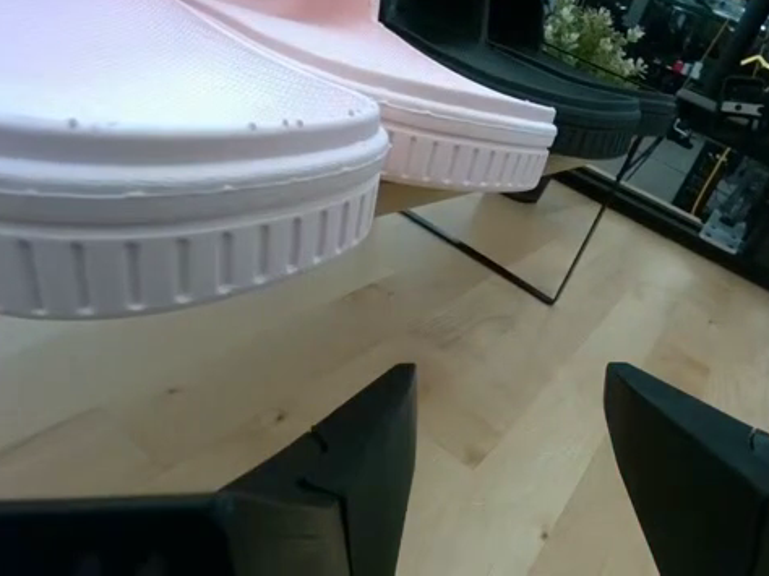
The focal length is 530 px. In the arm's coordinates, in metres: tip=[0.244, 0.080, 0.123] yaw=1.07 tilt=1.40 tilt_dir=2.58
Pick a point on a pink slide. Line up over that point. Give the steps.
Pink slide: at (161, 163)
Spot straight below the gripper: below the image
Gap right in the image ≈ -0.061 m
Gap up in the image ≈ -0.026 m (as if seen from straight overhead; perspective puts the point's pixel above the landing spot)
Image right, in the arm's axes = (cos(yaw), sin(yaw)) = (cos(1.07), sin(1.07)) = (0.480, 0.877)
Image up, in the arm's axes = (-sin(yaw), cos(yaw)) = (-0.877, 0.480)
Move = gap right × image right + gap up × image up = -0.061 × (0.480, 0.877) + (-0.026) × (-0.877, 0.480) = (-0.006, -0.066) m
Goal = tip + move = (0.244, 0.080) + (-0.006, -0.066) = (0.238, 0.014) m
Length of the move = √((-0.006)² + (-0.066)²) = 0.066 m
Lined up before the move (within 0.02 m)? 0.066 ≥ 0.02, so no
